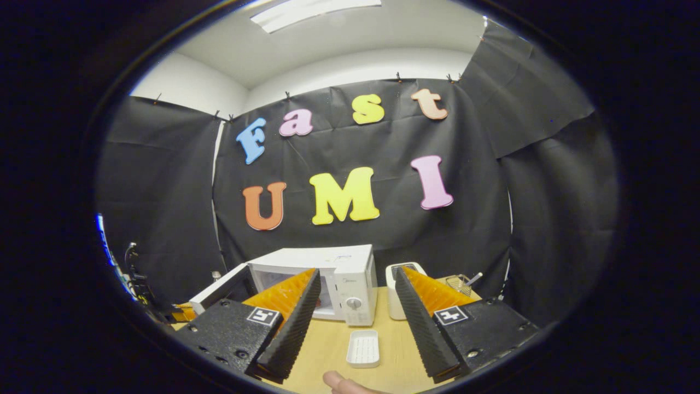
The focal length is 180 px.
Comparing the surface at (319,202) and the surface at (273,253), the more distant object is the surface at (319,202).
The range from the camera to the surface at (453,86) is 33 in.
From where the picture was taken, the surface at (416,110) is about 34 in away.
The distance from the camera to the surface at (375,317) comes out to 18 in.
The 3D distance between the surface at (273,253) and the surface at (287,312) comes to 27 in.
